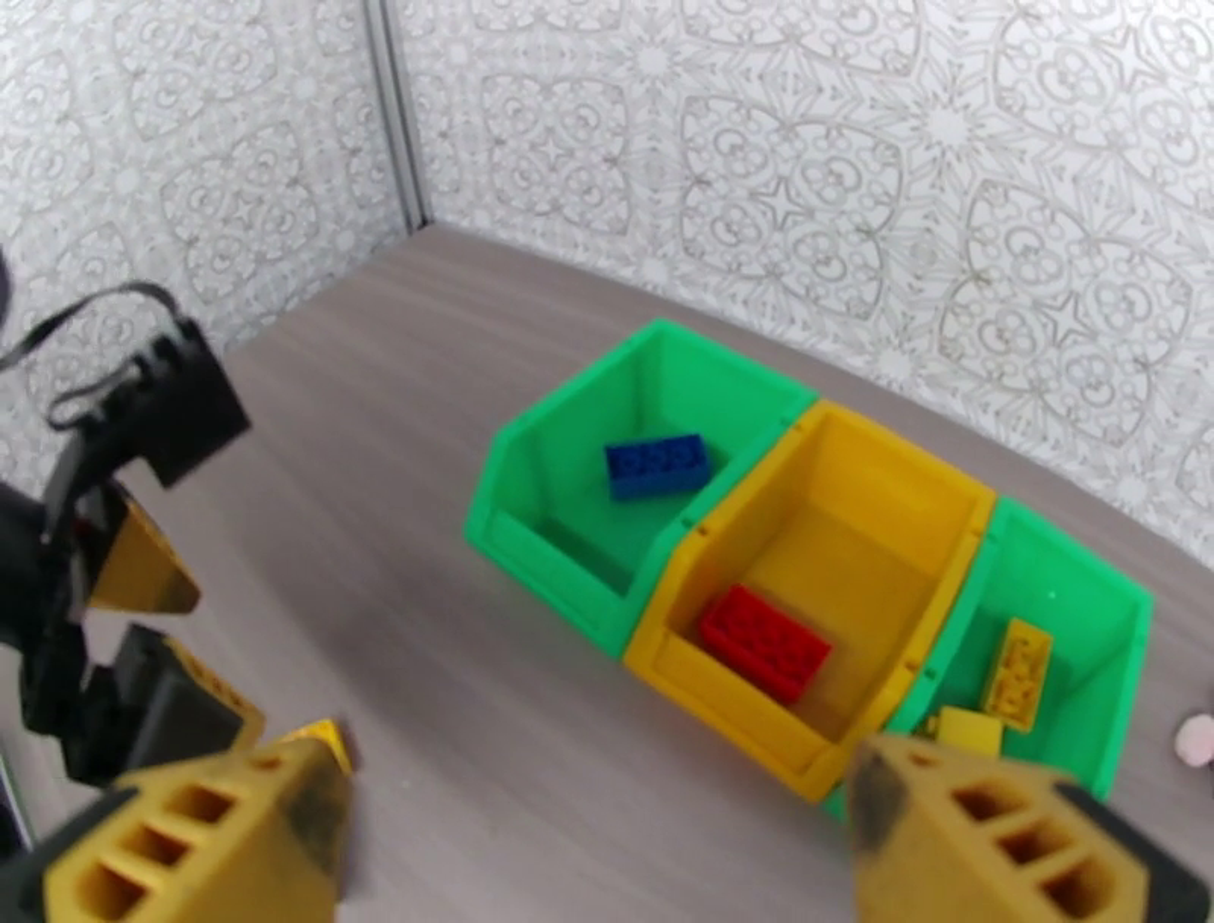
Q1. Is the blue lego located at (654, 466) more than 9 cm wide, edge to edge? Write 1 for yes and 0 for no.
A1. 0

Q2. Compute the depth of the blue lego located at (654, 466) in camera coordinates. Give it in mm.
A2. 396

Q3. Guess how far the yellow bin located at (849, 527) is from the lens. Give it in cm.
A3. 38

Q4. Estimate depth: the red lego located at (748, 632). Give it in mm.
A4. 311

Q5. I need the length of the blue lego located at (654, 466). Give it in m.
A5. 0.06

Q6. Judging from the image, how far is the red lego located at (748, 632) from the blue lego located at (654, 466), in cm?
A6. 13

